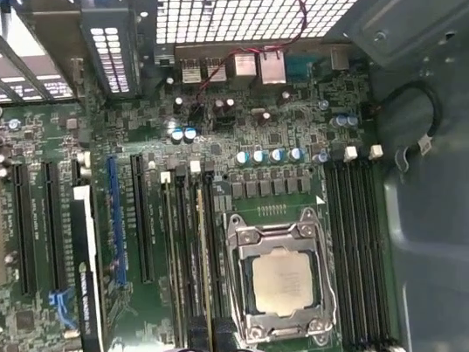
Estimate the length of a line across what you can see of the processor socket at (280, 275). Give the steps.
Physical span ~ 8.3 cm
Edges: (276, 223), (285, 338)
Apparent span = sqrt((285 - 276)**2 + (338 - 223)**2) = 115 px
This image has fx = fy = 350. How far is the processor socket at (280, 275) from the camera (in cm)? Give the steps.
Distance = focal length * physical span / apparent span = 350 * 8.3 / 115 = 25.3 cm
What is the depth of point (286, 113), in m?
0.26
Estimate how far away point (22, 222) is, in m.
0.24
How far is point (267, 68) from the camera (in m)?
0.23
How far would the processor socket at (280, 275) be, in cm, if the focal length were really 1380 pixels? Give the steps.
Distance = focal length * physical span / apparent span = 1380 * 8.3 / 115 = 99.6 cm
